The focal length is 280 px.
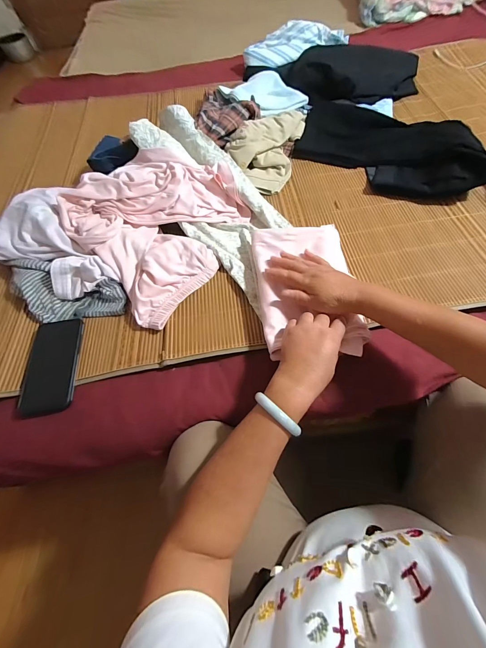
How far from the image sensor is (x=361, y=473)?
71.3cm

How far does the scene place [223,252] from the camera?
0.562m

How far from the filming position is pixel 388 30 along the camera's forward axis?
3.027ft

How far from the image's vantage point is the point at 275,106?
0.716 m

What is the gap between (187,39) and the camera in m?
1.127

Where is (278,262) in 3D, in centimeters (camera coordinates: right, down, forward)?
(6.7, -11.5, 48.7)

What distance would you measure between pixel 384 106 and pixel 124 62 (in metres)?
1.064

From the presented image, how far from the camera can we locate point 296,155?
0.695 metres

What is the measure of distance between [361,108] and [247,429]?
873 mm

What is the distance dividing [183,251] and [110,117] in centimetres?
65.3

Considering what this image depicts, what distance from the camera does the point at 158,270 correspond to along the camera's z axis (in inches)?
21.38

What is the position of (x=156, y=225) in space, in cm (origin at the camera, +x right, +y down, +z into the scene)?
(-18.2, -22.4, 61.5)

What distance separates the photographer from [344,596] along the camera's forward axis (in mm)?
255

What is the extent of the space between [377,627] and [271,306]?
0.359 m

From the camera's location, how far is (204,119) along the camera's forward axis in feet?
2.347

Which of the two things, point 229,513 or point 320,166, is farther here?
point 320,166

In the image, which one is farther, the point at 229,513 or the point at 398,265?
the point at 398,265

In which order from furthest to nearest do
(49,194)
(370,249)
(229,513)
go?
1. (49,194)
2. (370,249)
3. (229,513)

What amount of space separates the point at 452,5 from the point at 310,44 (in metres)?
0.647

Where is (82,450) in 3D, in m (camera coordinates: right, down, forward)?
(-0.249, 0.193, 0.500)

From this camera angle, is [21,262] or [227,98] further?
[227,98]

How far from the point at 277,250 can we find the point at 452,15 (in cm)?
132.9

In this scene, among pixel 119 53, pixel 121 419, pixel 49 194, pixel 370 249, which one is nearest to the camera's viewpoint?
pixel 121 419
